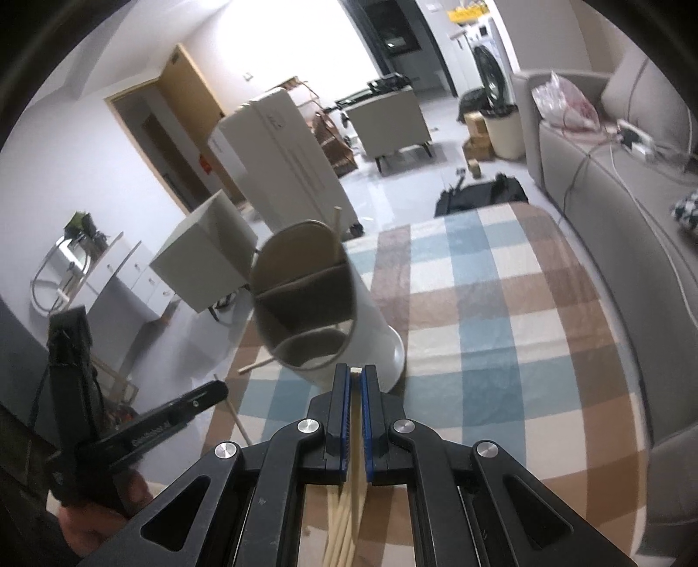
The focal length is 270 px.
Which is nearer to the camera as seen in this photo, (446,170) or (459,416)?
(459,416)

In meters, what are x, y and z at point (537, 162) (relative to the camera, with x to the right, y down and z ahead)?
(0.700, -0.543, 0.761)

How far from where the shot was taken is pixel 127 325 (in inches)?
62.74

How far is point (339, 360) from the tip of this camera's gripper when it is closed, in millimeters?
92

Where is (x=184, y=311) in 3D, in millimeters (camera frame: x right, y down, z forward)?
(-1183, 57, 1577)

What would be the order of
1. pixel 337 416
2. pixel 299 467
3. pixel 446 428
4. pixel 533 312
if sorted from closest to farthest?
pixel 299 467 < pixel 337 416 < pixel 446 428 < pixel 533 312

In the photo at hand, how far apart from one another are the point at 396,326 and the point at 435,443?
278mm

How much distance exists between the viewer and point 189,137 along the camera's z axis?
7.626 ft

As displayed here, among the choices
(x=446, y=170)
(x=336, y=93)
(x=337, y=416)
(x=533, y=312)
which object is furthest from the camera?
(x=336, y=93)

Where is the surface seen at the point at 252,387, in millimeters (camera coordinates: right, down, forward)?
(-163, 132, 383)

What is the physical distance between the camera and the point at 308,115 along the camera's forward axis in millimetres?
2038

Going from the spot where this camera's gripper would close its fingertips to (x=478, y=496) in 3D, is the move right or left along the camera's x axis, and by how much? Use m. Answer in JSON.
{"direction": "right", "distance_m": 0.032}

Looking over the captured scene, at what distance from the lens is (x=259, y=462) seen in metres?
0.066

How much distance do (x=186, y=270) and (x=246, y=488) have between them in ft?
3.943

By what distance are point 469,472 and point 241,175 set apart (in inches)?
45.79

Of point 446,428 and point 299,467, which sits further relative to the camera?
point 446,428

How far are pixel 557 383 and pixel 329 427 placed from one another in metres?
0.250

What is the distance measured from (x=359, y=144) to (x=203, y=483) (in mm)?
2508

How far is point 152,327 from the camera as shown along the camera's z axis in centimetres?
171.3

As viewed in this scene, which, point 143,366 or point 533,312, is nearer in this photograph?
point 533,312

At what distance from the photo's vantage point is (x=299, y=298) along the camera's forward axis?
25.1 centimetres

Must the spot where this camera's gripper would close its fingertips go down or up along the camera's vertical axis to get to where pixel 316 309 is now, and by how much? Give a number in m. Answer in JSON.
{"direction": "up", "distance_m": 0.031}

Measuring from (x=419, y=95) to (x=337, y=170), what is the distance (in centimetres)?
286.7

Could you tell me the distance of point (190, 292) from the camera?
3.583 ft

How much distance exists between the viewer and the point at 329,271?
230mm

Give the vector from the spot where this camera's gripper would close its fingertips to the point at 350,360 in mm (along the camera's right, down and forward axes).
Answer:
(-6, 13, 98)

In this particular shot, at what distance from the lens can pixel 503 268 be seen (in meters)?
0.328
